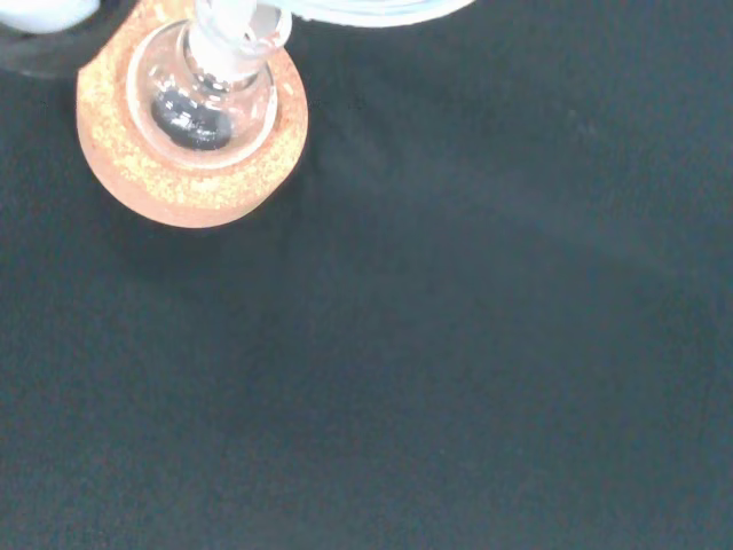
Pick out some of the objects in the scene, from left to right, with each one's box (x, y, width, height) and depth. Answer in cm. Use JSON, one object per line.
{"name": "round-bottom glass flask", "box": [126, 0, 166, 168], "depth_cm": 22.2}
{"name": "black round object", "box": [151, 89, 81, 62], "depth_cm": 23.5}

